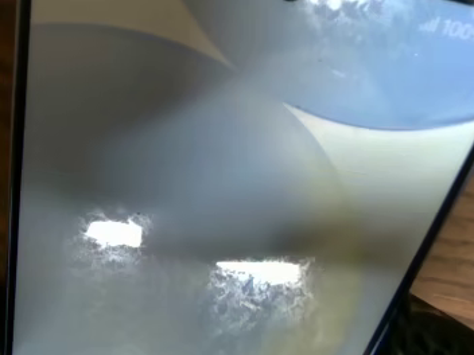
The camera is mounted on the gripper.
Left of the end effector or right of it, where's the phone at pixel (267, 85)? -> right
